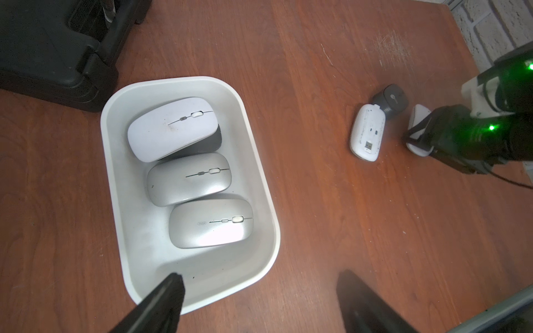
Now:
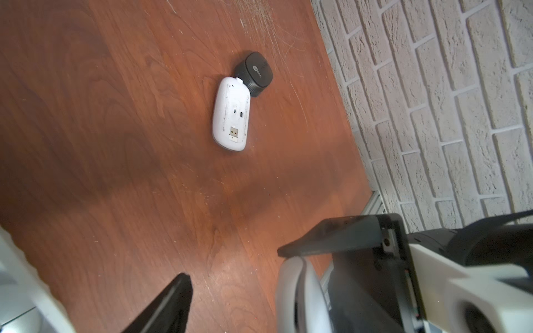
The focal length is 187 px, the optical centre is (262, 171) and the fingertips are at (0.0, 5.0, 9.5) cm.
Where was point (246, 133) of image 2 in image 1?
[379, 147]
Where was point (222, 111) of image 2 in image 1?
[360, 128]
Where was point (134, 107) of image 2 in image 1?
[302, 124]
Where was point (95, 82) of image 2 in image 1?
[286, 109]
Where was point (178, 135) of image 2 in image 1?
[325, 144]
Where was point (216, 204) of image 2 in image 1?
[346, 200]
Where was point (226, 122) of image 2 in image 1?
[362, 137]
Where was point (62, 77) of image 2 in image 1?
[273, 106]
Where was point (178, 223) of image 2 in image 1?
[318, 204]
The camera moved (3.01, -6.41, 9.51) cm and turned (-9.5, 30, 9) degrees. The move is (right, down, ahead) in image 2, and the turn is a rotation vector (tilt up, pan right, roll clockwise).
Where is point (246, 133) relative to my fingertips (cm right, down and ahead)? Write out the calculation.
Match in image 1: (379, 147)
Lens distortion: small
With the camera's turn undone = (379, 147) rotated by (9.5, -30, -9) degrees = (264, 111)
Shift in y = 111 - 133 = -22 px
Pixels from centre = 111 - 171 = -60 px
Depth = (focal length * move down - pixels from centre * move ahead) / shift = (187 * (-6.41) - (-60) * 9.51) / (-22) = (-1198.67 - (-570.6)) / (-22) = -628.07 / (-22) = 28.5 cm
Right of the camera ≈ -2.5 cm
Down from the camera ≈ -5.4 cm
From the fingertips = (right, down, depth) - fingertips = (-2.5, -5.4, 28.5) - (0.0, 5.0, 9.5) = (-2.5, -10.4, 19.0) cm
Between the fingers? no
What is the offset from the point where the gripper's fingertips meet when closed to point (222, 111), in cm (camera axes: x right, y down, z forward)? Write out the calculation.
Match in image 1: (360, 128)
Lens distortion: small
With the camera's turn undone = (360, 128) rotated by (9.5, -30, -9) degrees = (247, 93)
Shift in x = 247 - 222 = 25 px
Pixels from centre = 247 - 262 = -15 px
Depth = (focal length * move right - pixels from centre * move ahead) / shift = (187 * 3.01 - (-15) * 9.51) / 25 = (562.87 - (-142.65)) / 25 = 705.52 / 25 = 28.2 cm
Right of the camera ≈ -6.1 cm
Down from the camera ≈ -8.5 cm
From the fingertips = (right, down, depth) - fingertips = (-6.1, -8.5, 28.2) - (0.0, 5.0, 9.5) = (-6.1, -13.5, 18.7) cm
Between the fingers? no
